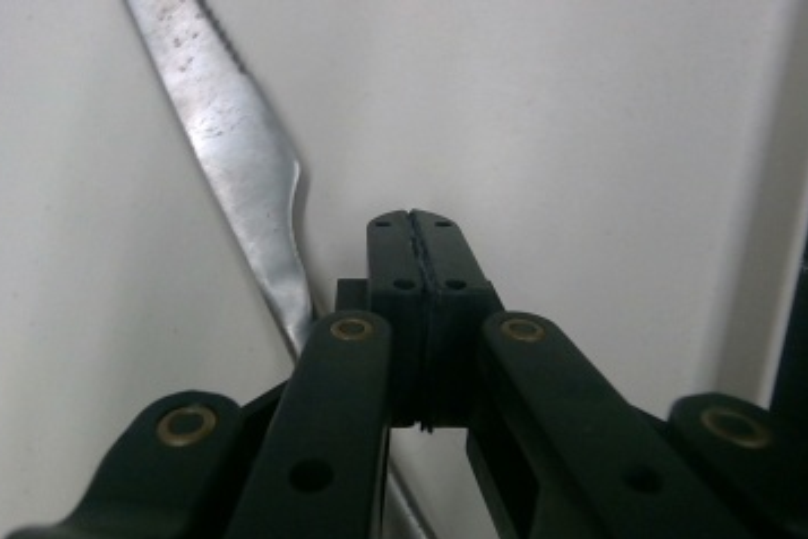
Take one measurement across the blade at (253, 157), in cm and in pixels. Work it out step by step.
Physical size: about 2.2 cm
Edges: (210, 179), (289, 140)
Size in the image = sqrt((289 - 210)^2 + (179 - 140)^2) = 88 px
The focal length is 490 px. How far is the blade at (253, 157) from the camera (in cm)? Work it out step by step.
Depth = focal length * physical size / size in the image = 490 * 2.2 / 88 = 12.2 cm
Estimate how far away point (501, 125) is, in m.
0.12
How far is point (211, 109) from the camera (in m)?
0.12
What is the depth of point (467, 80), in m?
0.12
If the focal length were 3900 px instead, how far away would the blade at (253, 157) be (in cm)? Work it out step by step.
Depth = focal length * physical size / size in the image = 3900 * 2.2 / 88 = 97.5 cm
